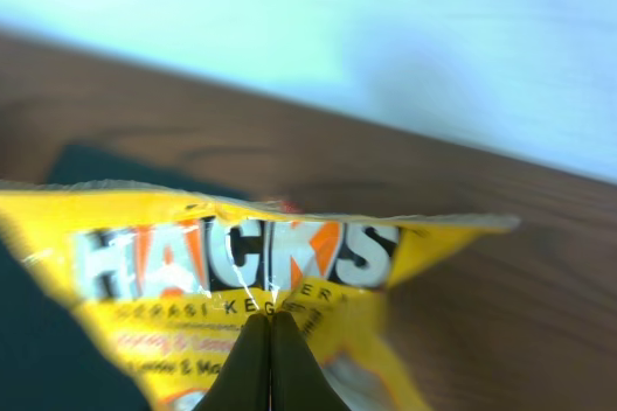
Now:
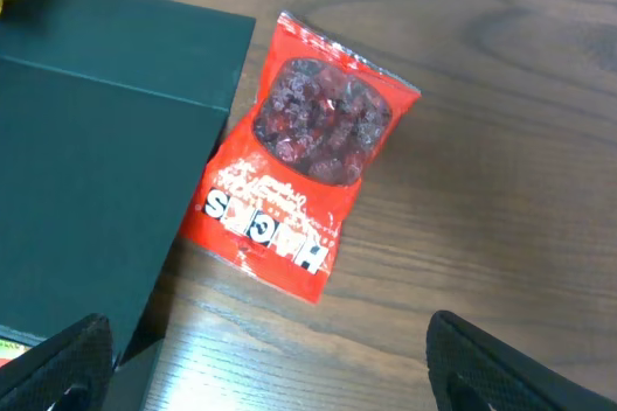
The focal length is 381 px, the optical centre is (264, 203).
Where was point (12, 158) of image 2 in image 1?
[28, 301]
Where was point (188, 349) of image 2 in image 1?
out of view
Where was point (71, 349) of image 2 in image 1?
on the gripper
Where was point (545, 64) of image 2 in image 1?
[493, 252]
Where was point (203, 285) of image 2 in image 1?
out of view
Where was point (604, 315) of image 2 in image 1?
out of view
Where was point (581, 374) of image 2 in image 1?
out of view
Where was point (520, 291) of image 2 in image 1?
out of view
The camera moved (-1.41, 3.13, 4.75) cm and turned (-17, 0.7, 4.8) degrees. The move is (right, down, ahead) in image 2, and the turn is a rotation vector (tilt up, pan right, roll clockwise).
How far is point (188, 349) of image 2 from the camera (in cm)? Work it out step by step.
Same point in image 1: out of view, so can't triangulate
Estimated depth ≈ 26.0 cm
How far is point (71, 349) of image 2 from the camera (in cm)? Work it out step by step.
Same point in image 1: it moves with the camera, so can't triangulate
Estimated depth ≈ 7.8 cm
